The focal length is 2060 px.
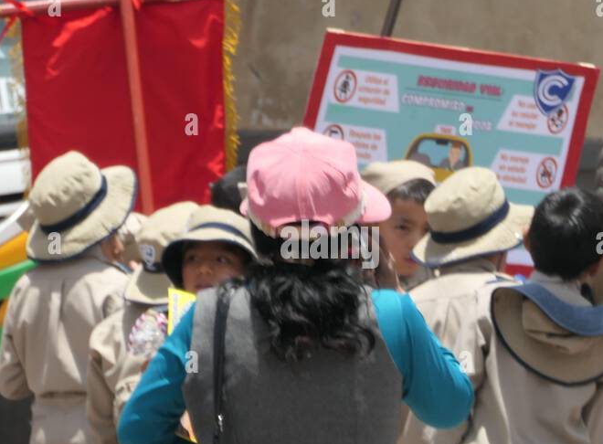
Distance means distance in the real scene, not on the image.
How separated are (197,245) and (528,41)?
9.18m

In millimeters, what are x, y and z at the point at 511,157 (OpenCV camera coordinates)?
(872, -268, 8564)

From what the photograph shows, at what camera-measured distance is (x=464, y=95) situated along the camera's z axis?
857 cm

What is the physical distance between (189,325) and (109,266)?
318 cm

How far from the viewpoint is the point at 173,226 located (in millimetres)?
6615

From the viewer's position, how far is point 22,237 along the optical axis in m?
11.1

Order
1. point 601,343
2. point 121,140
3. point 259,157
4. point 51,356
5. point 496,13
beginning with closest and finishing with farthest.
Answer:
point 259,157, point 601,343, point 51,356, point 121,140, point 496,13

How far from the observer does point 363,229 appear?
15.4 ft

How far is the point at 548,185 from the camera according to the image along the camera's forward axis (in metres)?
8.58

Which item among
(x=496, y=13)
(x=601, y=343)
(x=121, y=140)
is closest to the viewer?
(x=601, y=343)

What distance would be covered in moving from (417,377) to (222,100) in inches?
228

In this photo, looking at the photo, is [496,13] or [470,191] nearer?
[470,191]

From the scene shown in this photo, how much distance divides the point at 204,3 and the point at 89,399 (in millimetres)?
3319

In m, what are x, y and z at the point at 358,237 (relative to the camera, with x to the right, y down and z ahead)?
(0.12, 0.03, 4.34)

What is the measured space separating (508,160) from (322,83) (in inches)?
33.0

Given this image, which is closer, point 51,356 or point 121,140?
point 51,356

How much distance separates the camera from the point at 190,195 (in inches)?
389

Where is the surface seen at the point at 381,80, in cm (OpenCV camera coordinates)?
(33, -58, 852)

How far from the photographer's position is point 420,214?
24.7ft

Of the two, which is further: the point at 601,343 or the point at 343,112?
the point at 343,112

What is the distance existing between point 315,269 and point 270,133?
418 inches

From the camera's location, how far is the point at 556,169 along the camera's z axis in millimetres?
8560

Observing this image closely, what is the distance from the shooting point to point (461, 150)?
28.1 feet
